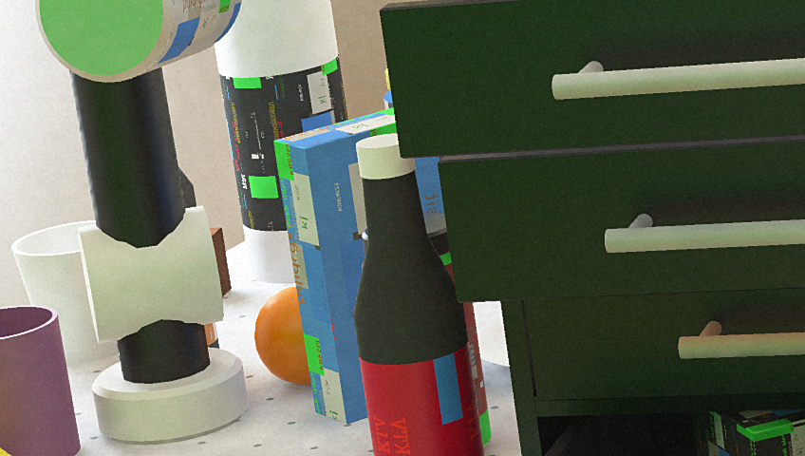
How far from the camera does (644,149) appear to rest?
151.9cm

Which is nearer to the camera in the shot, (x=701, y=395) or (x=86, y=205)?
(x=701, y=395)

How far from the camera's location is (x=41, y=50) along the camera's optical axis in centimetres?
286.6

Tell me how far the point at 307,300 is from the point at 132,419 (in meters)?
0.13

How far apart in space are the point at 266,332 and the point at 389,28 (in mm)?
623

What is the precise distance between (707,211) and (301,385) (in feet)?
2.09

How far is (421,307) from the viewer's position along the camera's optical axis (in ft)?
5.65

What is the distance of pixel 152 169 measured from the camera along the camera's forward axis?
2010 millimetres

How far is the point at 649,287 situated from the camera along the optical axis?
5.042ft

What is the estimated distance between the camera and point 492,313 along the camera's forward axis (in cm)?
220.5

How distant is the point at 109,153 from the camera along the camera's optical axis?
2005 mm

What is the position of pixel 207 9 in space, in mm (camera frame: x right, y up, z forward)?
(-99, 111, 1639)

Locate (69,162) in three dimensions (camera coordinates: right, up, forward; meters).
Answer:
(-0.299, 0.058, 2.903)

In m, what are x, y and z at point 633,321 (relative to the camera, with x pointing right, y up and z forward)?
(0.118, -0.048, 1.655)

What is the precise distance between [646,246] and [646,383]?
183 millimetres

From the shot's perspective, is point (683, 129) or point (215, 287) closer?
point (683, 129)

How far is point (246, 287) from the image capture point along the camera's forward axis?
7.747ft

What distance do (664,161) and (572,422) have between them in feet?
0.84

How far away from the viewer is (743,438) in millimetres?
1658

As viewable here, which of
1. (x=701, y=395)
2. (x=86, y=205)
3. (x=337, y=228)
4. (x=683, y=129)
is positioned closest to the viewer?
(x=683, y=129)

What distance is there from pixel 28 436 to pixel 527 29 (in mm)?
649

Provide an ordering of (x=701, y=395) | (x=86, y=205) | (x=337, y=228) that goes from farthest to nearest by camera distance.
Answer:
(x=86, y=205), (x=337, y=228), (x=701, y=395)

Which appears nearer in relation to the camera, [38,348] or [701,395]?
[701,395]
